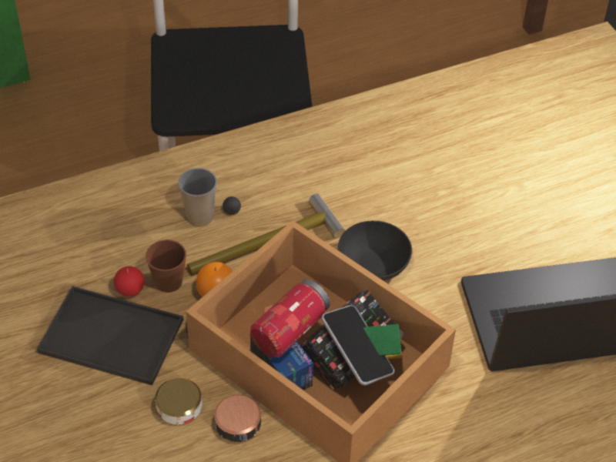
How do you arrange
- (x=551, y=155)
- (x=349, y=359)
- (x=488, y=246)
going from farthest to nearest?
(x=551, y=155) → (x=488, y=246) → (x=349, y=359)

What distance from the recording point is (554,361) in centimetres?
246.1

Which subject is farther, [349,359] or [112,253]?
[112,253]

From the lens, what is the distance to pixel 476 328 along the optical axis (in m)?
2.51

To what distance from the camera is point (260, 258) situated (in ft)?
8.15

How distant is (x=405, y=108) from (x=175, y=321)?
77.4 cm

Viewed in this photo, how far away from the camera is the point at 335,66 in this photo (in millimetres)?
4304

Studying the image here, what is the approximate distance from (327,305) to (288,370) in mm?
144

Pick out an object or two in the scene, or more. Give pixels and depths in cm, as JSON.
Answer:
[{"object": "ball", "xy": [232, 205], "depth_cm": 267.3}]

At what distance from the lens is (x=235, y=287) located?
8.084ft

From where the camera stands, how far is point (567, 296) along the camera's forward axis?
256.0 cm

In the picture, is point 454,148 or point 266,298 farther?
point 454,148

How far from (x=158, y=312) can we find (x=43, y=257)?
0.28m

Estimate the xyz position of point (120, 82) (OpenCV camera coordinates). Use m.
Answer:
(-0.617, -0.491, 4.236)

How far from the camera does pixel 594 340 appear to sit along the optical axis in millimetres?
2420

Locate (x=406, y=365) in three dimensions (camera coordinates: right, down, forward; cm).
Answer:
(18.7, 25.7, 245.7)

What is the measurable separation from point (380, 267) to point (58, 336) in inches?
25.76

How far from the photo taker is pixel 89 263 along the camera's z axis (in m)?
2.61
